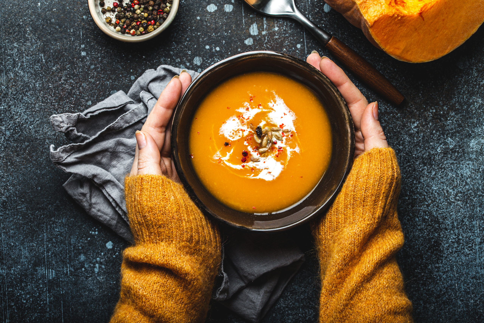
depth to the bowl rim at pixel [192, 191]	347 millimetres.
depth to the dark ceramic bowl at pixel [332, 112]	360 millimetres.
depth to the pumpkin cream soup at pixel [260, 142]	359 millimetres.
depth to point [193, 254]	367 millimetres.
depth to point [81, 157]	403 millimetres.
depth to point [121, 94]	421 millimetres.
